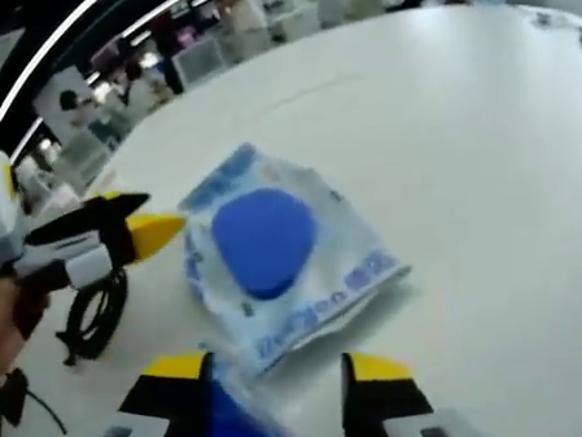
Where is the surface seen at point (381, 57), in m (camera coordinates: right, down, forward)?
(0.168, -0.293, 0.419)

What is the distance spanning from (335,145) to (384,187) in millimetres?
86

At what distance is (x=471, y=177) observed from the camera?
17.9 centimetres

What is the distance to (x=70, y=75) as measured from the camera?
10.670ft

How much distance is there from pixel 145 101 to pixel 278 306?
2.916m

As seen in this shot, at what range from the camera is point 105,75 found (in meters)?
2.531

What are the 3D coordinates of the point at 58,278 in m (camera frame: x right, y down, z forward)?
(-0.138, 0.034, 0.118)

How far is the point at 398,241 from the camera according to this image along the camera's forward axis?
17.0 cm

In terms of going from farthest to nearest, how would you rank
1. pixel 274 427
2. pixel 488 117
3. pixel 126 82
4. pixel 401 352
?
pixel 126 82 → pixel 488 117 → pixel 401 352 → pixel 274 427

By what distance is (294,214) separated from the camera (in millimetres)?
203

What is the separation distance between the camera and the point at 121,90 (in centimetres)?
239.8

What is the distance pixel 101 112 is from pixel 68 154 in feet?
1.992

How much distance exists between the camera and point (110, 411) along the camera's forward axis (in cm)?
14.7

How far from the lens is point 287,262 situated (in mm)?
178

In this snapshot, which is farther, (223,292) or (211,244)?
(211,244)

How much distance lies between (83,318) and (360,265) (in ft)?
1.026

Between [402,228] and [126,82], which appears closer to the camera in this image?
[402,228]
